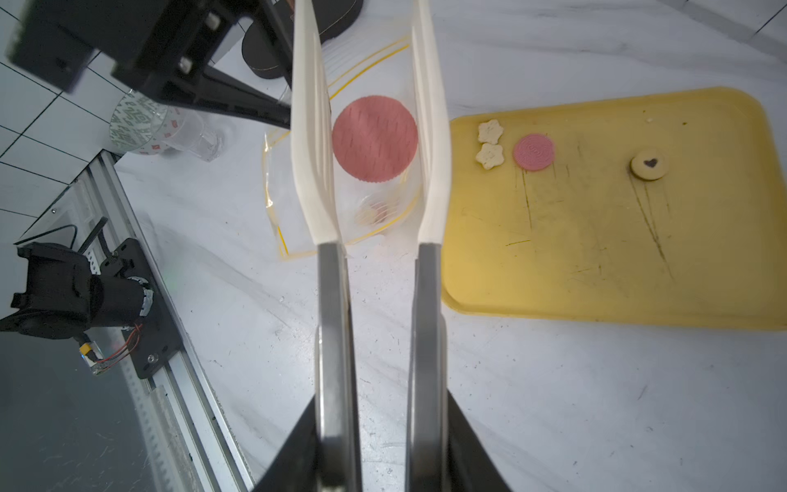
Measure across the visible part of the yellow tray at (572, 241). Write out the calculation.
Physical span ≈ 23.1 cm
Edge pixels: (613, 321), (623, 99)
Apparent span = √((623 − 613)² + (321 − 99)²) = 222 px
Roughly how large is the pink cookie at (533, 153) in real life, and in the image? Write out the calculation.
Physical span ≈ 4.3 cm
Edge pixels: (533, 133), (533, 170)
Apparent span = 170 − 133 = 37 px
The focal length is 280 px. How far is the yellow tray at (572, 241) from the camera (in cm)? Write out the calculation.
Depth = focal length × physical span ÷ apparent span = 280 × 23.1 ÷ 222 = 29.1 cm
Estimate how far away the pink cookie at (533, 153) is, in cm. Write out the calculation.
Depth = focal length × physical span ÷ apparent span = 280 × 4.3 ÷ 37 = 32.5 cm
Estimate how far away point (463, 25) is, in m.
0.387
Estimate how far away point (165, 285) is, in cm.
39.7
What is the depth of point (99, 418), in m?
0.369
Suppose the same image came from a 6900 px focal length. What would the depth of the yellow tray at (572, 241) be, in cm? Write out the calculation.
Depth = focal length × physical span ÷ apparent span = 6900 × 23.1 ÷ 222 = 718.0 cm
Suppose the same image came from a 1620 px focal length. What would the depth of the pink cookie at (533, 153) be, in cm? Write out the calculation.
Depth = focal length × physical span ÷ apparent span = 1620 × 4.3 ÷ 37 = 188.3 cm
